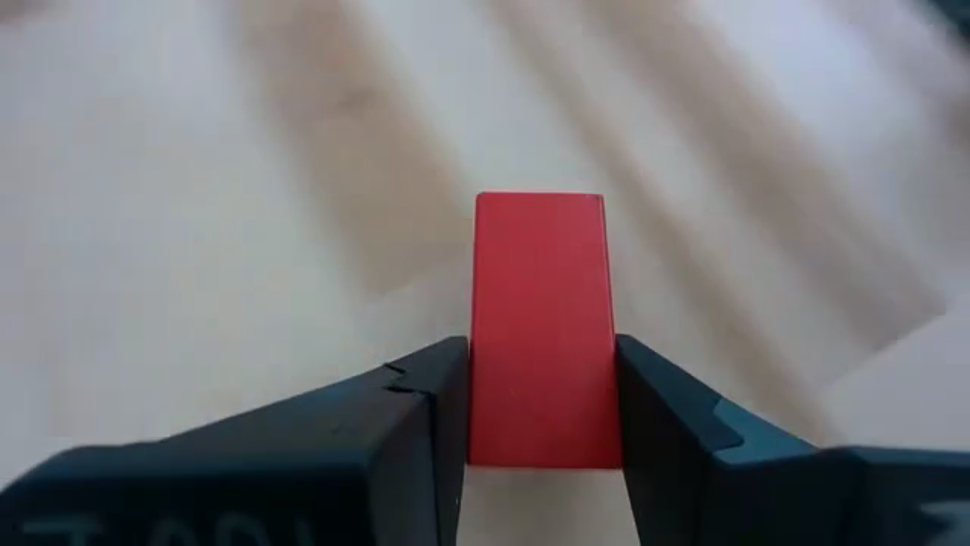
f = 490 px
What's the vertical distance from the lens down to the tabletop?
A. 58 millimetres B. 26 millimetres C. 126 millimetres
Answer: C. 126 millimetres
